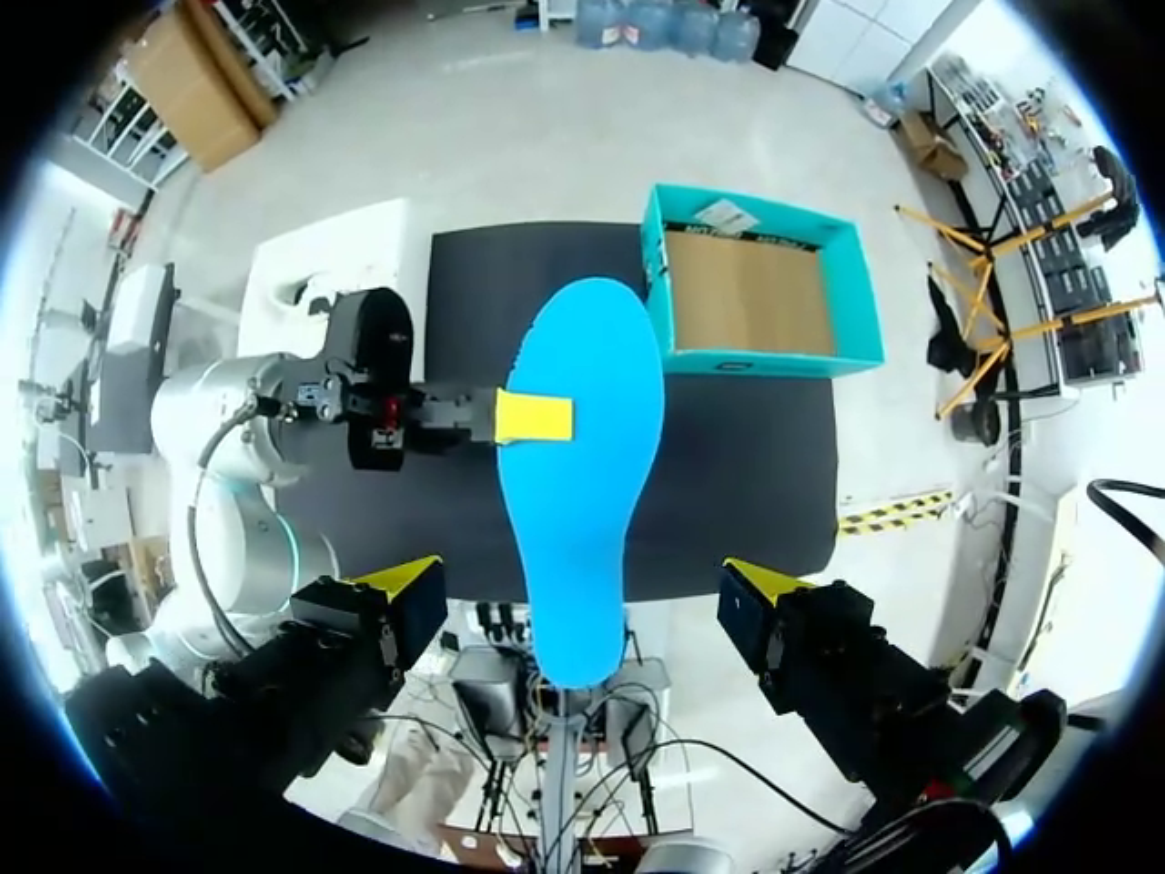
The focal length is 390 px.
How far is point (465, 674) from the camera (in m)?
1.084
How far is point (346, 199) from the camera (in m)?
1.446
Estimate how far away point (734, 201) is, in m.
0.535
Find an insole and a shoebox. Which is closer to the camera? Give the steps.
Insole: pixel (579, 474), depth ≈ 20.9 cm
Shoebox: pixel (756, 294), depth ≈ 66.1 cm
Comparison: 20.9 < 66.1
Answer: insole
